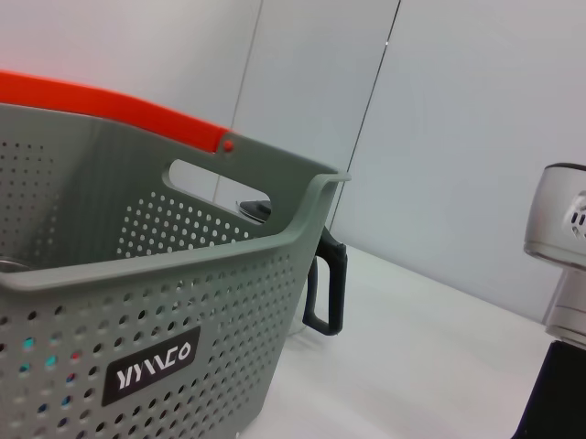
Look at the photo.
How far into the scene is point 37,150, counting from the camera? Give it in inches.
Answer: Roughly 17.5 inches.
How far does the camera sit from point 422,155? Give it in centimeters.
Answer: Close to 92.8 centimeters.
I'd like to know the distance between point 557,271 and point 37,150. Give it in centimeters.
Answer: Straight line: 73.4 centimeters.
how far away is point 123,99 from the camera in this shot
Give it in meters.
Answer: Roughly 0.477 meters from the viewpoint.
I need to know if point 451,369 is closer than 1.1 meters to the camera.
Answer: yes
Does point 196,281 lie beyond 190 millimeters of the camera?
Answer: yes
